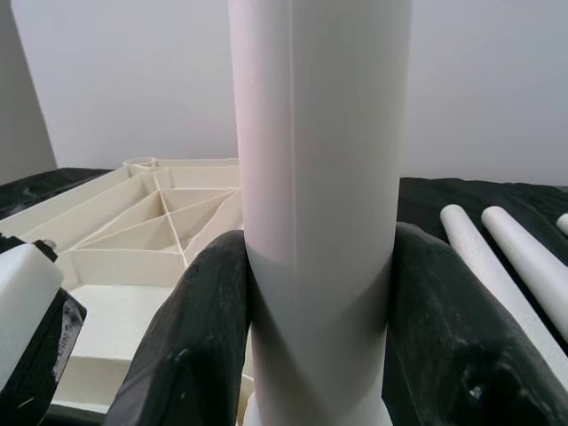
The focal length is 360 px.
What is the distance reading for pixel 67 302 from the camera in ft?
0.293

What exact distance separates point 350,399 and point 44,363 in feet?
0.230

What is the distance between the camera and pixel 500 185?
0.499m

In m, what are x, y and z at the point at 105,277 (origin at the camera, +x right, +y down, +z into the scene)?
(-0.141, 0.055, 0.284)

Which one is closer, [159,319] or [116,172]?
[159,319]

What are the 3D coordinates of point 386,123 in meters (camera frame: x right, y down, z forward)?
(0.019, -0.016, 0.066)

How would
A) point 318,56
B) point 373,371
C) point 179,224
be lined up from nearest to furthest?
point 318,56 → point 373,371 → point 179,224

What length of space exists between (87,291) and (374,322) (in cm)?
26.3

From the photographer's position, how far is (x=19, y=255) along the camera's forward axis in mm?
81

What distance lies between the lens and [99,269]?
0.926ft

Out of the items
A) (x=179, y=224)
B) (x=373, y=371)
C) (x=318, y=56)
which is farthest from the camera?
(x=179, y=224)

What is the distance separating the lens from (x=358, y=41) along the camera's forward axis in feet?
0.198

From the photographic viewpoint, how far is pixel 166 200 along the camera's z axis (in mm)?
425

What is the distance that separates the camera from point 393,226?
0.249ft

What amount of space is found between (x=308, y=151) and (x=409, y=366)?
0.046m

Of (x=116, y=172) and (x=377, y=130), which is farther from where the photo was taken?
(x=116, y=172)

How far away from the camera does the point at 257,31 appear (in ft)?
0.207

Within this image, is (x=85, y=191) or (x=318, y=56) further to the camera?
(x=85, y=191)

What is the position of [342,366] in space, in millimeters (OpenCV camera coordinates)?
(13, 35, 79)

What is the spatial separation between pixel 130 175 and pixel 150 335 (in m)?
0.499

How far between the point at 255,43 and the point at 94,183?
0.450 m

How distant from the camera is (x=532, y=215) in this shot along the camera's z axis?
416 mm

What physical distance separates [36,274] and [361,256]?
0.072m
